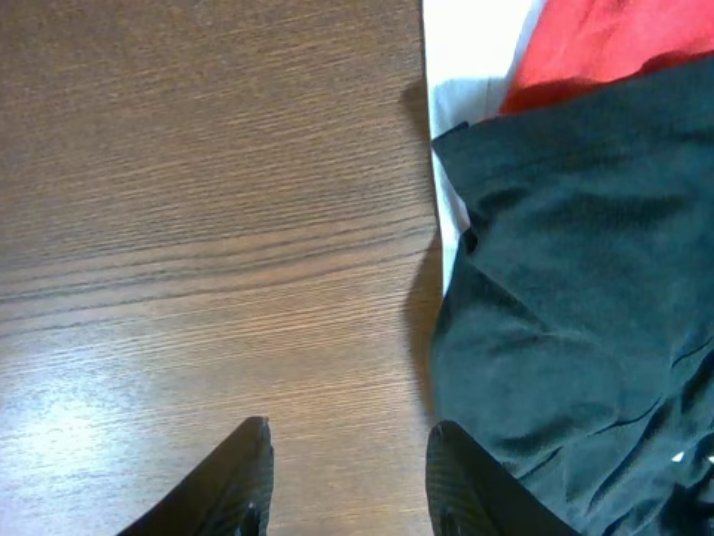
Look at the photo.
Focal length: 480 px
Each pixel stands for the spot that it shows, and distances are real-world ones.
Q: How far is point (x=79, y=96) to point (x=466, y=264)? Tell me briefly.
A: Somewhere around 7.3 inches.
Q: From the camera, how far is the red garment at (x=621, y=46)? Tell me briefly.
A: Looks like 7.4 inches.
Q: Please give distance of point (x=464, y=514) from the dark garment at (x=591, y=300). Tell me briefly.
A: About 6.3 inches, straight-line.
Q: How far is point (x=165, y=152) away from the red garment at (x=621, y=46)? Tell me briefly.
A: 7.7 inches or so.
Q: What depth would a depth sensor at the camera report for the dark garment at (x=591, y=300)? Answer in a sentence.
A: Its depth is about 8.1 inches.
